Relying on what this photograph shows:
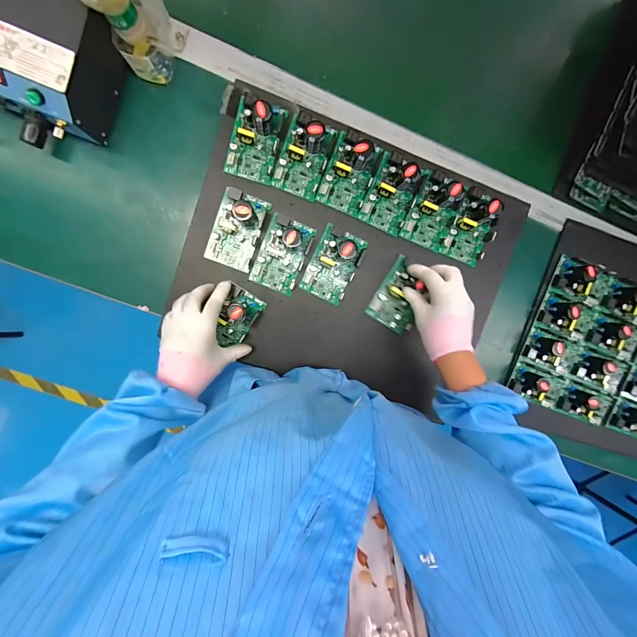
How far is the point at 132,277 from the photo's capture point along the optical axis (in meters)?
0.54

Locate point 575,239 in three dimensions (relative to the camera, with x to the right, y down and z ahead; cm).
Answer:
(47.6, -14.6, 57.5)

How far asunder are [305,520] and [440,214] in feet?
1.55

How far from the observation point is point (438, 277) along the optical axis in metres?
0.42

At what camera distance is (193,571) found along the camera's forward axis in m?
0.14

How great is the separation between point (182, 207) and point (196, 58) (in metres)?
0.23

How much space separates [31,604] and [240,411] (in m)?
0.17

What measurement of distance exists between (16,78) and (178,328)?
36.7 centimetres

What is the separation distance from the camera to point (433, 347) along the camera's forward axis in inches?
16.33

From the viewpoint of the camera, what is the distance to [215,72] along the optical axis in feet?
1.62

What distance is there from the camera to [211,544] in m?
0.15

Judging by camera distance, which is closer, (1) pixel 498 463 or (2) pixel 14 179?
(1) pixel 498 463

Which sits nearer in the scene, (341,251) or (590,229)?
(341,251)

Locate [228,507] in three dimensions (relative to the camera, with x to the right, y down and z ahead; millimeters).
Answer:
(-50, 105, 171)

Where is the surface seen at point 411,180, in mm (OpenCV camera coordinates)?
(133, -197, 442)

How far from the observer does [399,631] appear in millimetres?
139

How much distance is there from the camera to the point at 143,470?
8.23 inches

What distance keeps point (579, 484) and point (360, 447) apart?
1751 mm

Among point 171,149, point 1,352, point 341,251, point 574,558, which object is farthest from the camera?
point 1,352

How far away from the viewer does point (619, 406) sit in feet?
2.04

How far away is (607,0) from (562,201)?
1.266ft

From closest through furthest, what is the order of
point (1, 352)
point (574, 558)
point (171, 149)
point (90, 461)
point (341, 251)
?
point (574, 558), point (90, 461), point (341, 251), point (171, 149), point (1, 352)

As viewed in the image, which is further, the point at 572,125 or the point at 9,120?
the point at 572,125
